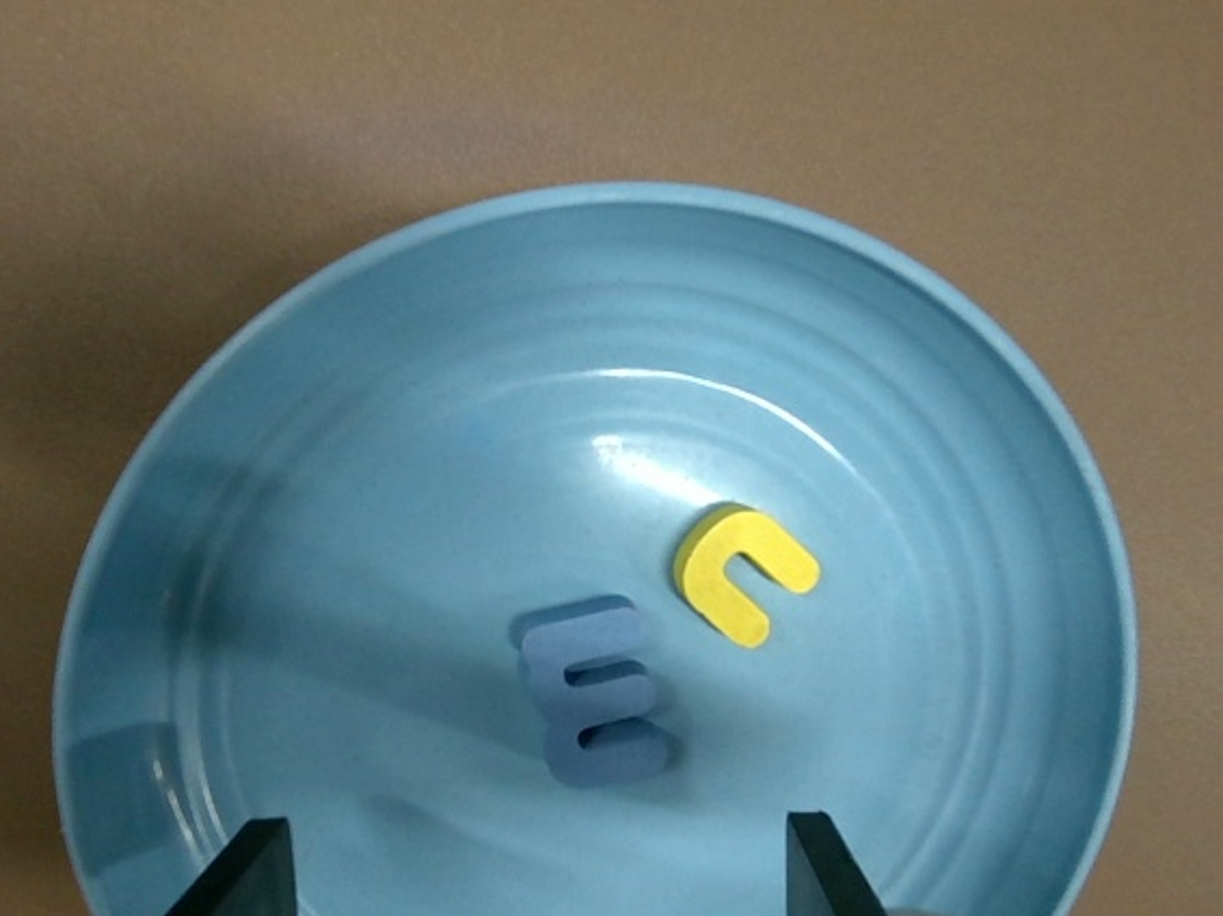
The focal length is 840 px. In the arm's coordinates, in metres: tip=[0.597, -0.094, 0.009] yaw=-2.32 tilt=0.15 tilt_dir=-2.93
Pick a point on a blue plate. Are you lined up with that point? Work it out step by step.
Blue plate: pixel (184, 629)
Where the gripper would land: (538, 800)
Gap right in the picture ≈ -0.063 m
Gap up in the picture ≈ 0.043 m
Picture right, in the arm's axes = (cos(yaw), sin(yaw)) = (cos(-2.32), sin(-2.32)) = (-0.681, -0.732)
Picture up, in the arm's axes = (-sin(yaw), cos(yaw)) = (0.732, -0.681)
Move = gap right * picture right + gap up * picture up = -0.063 * (-0.681, -0.732) + 0.043 * (0.732, -0.681) = (0.074, 0.017) m
Goal = tip + move = (0.597, -0.094) + (0.074, 0.017) = (0.671, -0.077) m
Distance to move = sqrt(0.074^2 + 0.017^2) = 0.076 m
Lined up (within 0.02 m)? 0.076 >= 0.02, so no
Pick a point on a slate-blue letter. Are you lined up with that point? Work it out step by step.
Slate-blue letter: pixel (595, 694)
Where the gripper would land: (538, 800)
Gap right in the picture ≈ 0.012 m
Gap up in the picture ≈ 0.025 m
Picture right, in the arm's axes = (cos(yaw), sin(yaw)) = (cos(-2.32), sin(-2.32)) = (-0.681, -0.732)
Picture up, in the arm's axes = (-sin(yaw), cos(yaw)) = (0.732, -0.681)
Move = gap right * picture right + gap up * picture up = 0.012 * (-0.681, -0.732) + 0.025 * (0.732, -0.681) = (0.010, -0.026) m
Goal = tip + move = (0.597, -0.094) + (0.010, -0.026) = (0.607, -0.120) m
Distance to move = sqrt(0.010^2 + (-0.026)^2) = 0.028 m
Lined up (within 0.02 m)? 0.028 >= 0.02, so no
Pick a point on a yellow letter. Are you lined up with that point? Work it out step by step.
Yellow letter: pixel (709, 562)
Where the gripper would land: (538, 800)
Gap right in the picture ≈ 0.034 m
Gap up in the picture ≈ 0.052 m
Picture right, in the arm's axes = (cos(yaw), sin(yaw)) = (cos(-2.32), sin(-2.32)) = (-0.681, -0.732)
Picture up, in the arm's axes = (-sin(yaw), cos(yaw)) = (0.732, -0.681)
Move = gap right * picture right + gap up * picture up = 0.034 * (-0.681, -0.732) + 0.052 * (0.732, -0.681) = (0.015, -0.060) m
Goal = tip + move = (0.597, -0.094) + (0.015, -0.060) = (0.612, -0.154) m
Distance to move = sqrt(0.015^2 + (-0.060)^2) = 0.062 m
Lined up (within 0.02 m)? 0.062 >= 0.02, so no
